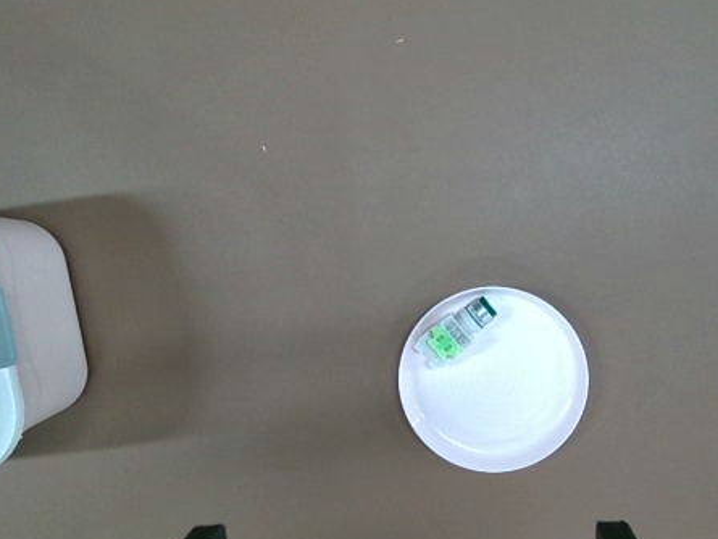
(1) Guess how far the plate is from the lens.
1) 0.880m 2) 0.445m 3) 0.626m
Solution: 3
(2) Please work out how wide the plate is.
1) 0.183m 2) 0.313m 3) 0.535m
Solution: 1
